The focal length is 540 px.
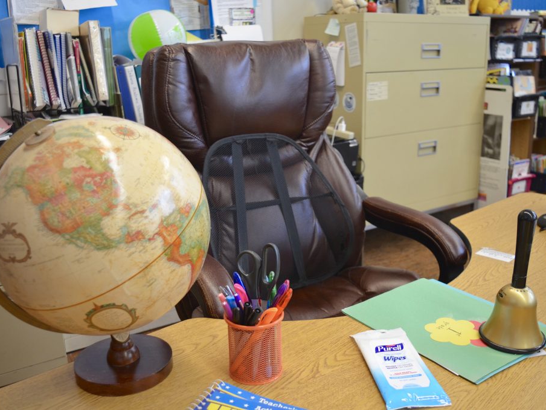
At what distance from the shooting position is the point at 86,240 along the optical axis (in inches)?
27.4

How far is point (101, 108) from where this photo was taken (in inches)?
92.6

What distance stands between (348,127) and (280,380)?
7.25ft

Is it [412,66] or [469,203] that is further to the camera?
[469,203]

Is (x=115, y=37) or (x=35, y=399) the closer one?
(x=35, y=399)

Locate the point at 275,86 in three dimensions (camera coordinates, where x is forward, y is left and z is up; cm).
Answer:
(160, -1, 35)

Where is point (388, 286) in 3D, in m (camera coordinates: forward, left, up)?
(1.54, -0.33, -0.23)

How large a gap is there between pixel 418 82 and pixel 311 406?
2493mm

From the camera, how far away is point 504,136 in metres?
3.24

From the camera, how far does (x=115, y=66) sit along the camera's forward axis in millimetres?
2233

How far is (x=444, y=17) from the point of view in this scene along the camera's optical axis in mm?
2936

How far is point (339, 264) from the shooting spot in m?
1.67

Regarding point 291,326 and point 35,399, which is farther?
point 291,326

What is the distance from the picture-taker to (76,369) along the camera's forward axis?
86 centimetres

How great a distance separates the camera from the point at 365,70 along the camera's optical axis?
8.99ft

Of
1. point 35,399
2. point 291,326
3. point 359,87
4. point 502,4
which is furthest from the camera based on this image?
point 502,4

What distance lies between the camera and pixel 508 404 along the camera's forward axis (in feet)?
2.54

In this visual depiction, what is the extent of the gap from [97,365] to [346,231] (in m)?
0.97

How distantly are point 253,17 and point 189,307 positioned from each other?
72.9 inches

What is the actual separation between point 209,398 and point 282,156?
0.96 metres

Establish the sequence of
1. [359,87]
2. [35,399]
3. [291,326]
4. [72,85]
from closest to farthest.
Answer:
[35,399], [291,326], [72,85], [359,87]

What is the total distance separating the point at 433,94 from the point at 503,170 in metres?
0.70

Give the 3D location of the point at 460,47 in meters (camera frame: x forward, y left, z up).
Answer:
(3.06, -1.08, 0.91)
